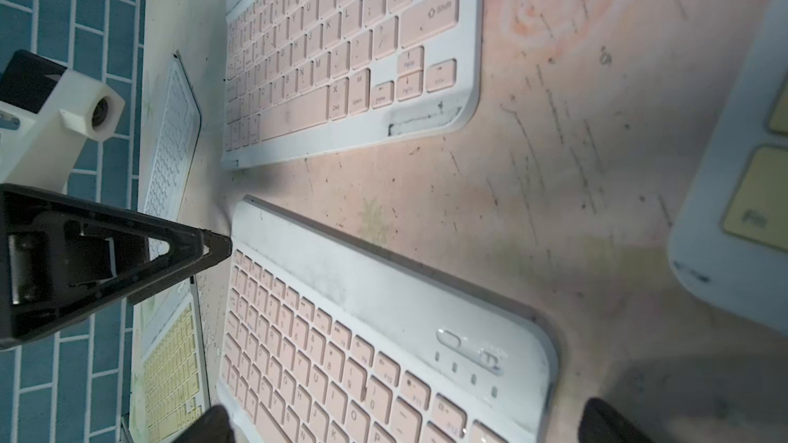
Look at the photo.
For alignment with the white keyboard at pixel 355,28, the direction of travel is left.
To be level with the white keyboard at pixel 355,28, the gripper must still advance 5.3 inches.
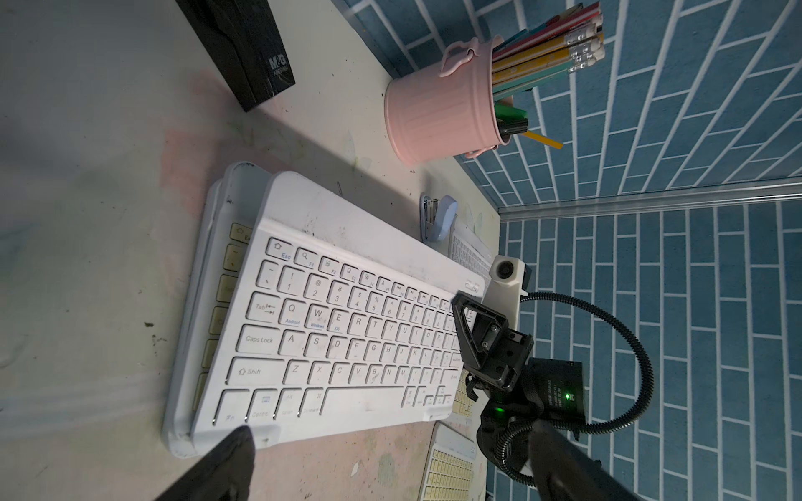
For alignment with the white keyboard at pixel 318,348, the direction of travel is left.
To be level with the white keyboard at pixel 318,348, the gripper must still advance 3.0 inches.
